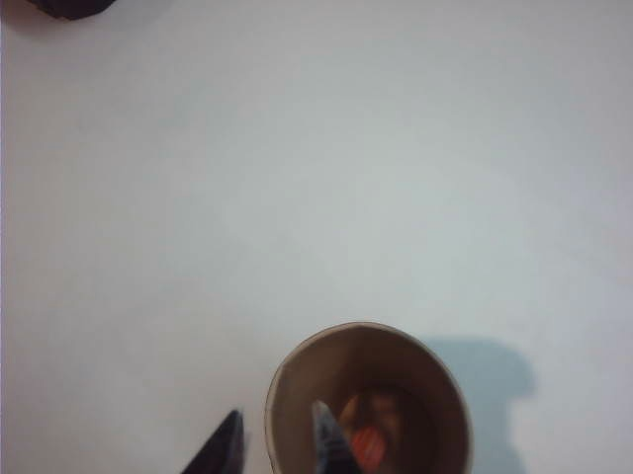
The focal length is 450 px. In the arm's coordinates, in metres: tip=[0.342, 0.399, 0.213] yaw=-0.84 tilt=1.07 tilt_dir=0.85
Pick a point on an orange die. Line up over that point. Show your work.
Orange die: pixel (368, 445)
Spot straight below the gripper: (372, 458)
Gap right in the picture ≈ -0.002 m
Gap up in the picture ≈ 0.006 m
Picture right, in the arm's axes = (cos(yaw), sin(yaw)) = (cos(-0.84), sin(-0.84)) = (0.667, -0.745)
Picture up, in the arm's axes = (-sin(yaw), cos(yaw)) = (0.745, 0.667)
Move = gap right * picture right + gap up * picture up = -0.002 * (0.667, -0.745) + 0.006 * (0.745, 0.667) = (0.003, 0.005) m
Target = tip + move = (0.342, 0.399) + (0.003, 0.005) = (0.345, 0.404) m
Length of the move = sqrt(0.003^2 + 0.005^2) = 0.006 m
Lined up before the move (within 0.02 m)? 0.006 < 0.02, so yes
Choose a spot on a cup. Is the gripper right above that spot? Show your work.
Cup: pixel (436, 380)
Spot straight below the gripper: (372, 458)
Gap right in the picture ≈ 0.034 m
Gap up in the picture ≈ 0.023 m
Picture right, in the arm's axes = (cos(yaw), sin(yaw)) = (cos(-0.84), sin(-0.84)) = (0.667, -0.745)
Picture up, in the arm's axes = (-sin(yaw), cos(yaw)) = (0.745, 0.667)
Move = gap right * picture right + gap up * picture up = 0.034 * (0.667, -0.745) + 0.023 * (0.745, 0.667) = (0.040, -0.010) m
Target = tip + move = (0.342, 0.399) + (0.040, -0.010) = (0.382, 0.389) m
Length of the move = sqrt(0.040^2 + (-0.010)^2) = 0.041 m
Lined up (within 0.02 m)? 0.041 >= 0.02, so no
